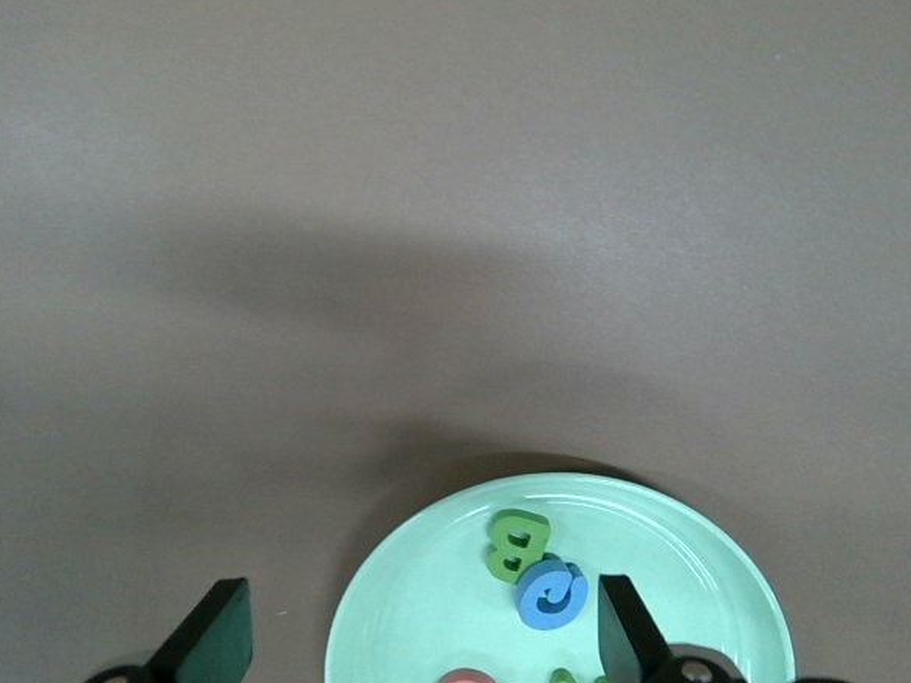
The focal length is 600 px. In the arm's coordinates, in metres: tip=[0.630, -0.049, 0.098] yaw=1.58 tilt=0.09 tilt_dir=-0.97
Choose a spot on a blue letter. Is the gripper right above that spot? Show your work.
Blue letter: pixel (550, 595)
Spot straight below the gripper: (454, 465)
Gap right in the picture ≈ 0.042 m
Gap up in the picture ≈ -0.052 m
Picture right, in the arm's axes = (cos(yaw), sin(yaw)) = (cos(1.58), sin(1.58)) = (-0.009, 1.000)
Picture up, in the arm's axes = (-sin(yaw), cos(yaw)) = (-1.000, -0.009)
Move = gap right × picture right + gap up × picture up = 0.042 × (-0.009, 1.000) + (-0.052) × (-1.000, -0.009) = (0.052, 0.042) m
New position = tip + move = (0.630, -0.049) + (0.052, 0.042) = (0.682, -0.007) m
Distance to move = √(0.052² + 0.042²) = 0.067 m
Lined up (within 0.02 m)? 0.067 ≥ 0.02, so no
